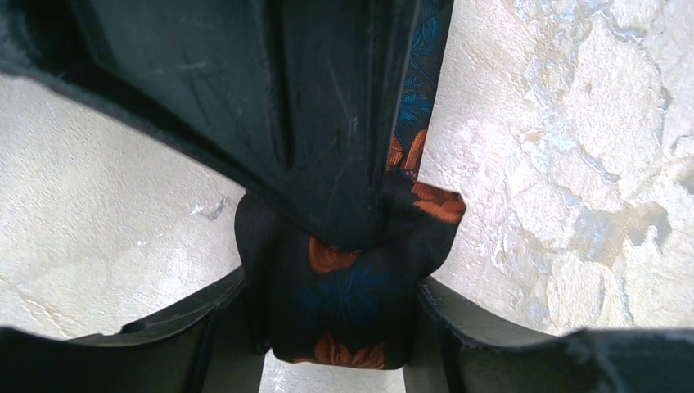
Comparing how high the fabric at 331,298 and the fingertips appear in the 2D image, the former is lower.
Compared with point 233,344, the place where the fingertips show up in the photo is higher.
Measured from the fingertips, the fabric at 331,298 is 0.043 meters away.
